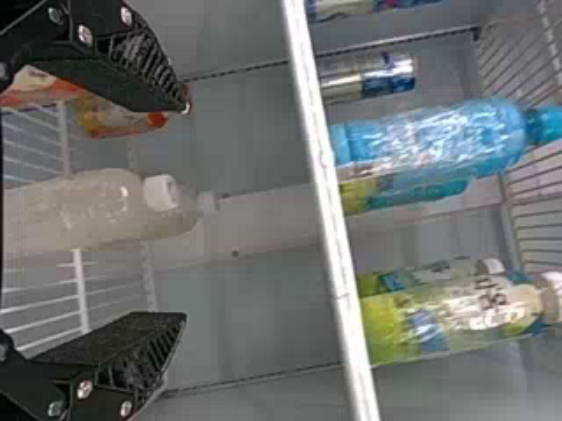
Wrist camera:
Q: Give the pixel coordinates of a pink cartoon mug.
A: I can't answer that: there isn't a pink cartoon mug in the photo.
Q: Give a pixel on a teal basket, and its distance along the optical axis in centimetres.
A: I can't find the teal basket in this picture.
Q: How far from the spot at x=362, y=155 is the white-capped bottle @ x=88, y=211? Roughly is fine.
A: 22 centimeters
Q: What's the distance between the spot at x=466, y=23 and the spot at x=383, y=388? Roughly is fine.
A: 53 centimeters
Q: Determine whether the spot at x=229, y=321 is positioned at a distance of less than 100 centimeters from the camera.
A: yes
